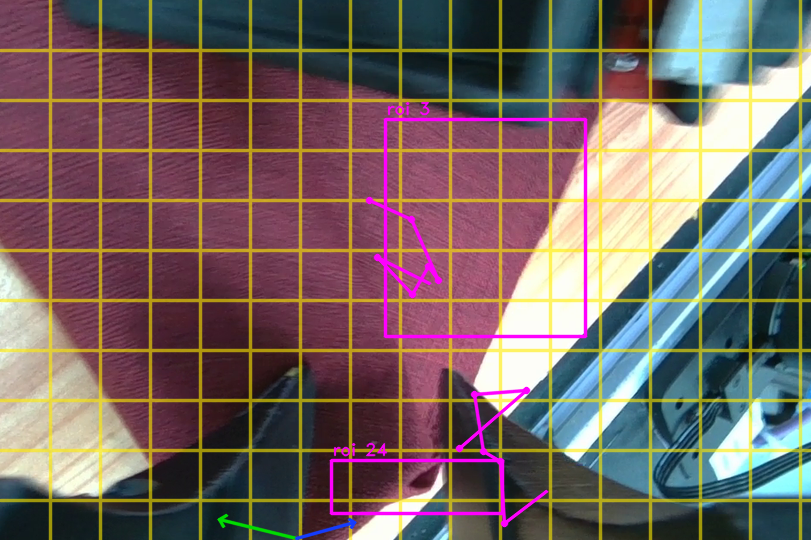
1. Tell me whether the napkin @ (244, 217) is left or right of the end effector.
left
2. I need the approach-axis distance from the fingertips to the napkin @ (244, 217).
about 0.025 m
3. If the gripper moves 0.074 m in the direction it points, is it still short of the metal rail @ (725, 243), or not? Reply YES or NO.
YES
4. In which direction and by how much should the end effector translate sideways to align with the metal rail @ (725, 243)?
right 0.164 m
